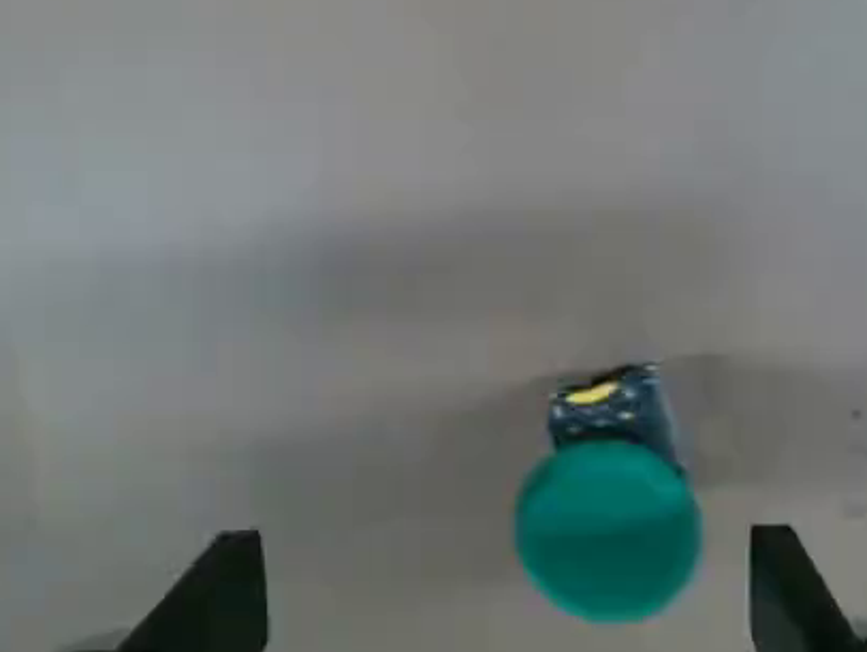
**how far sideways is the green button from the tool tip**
right: 0.018 metres

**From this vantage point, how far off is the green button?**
about 0.170 metres

